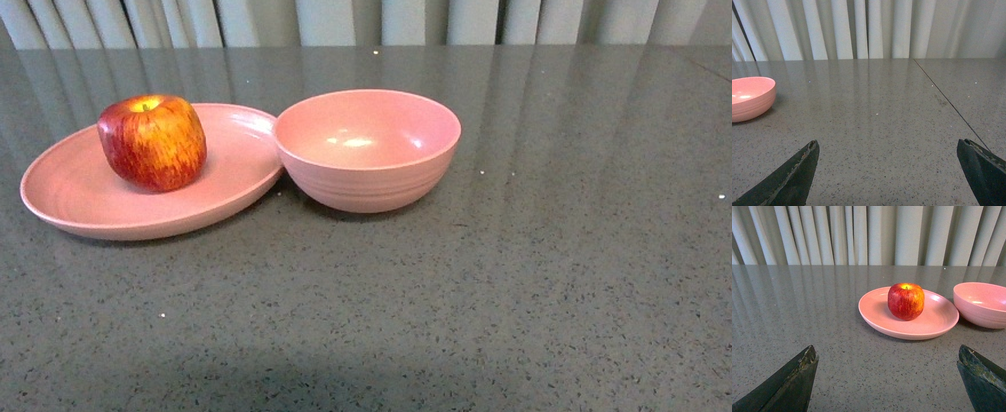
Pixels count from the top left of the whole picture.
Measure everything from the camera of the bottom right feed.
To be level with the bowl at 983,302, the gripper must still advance 266 mm.
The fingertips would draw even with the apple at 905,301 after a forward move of 187 mm.
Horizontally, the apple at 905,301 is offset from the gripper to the right.
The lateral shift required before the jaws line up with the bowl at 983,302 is 251 mm to the right.
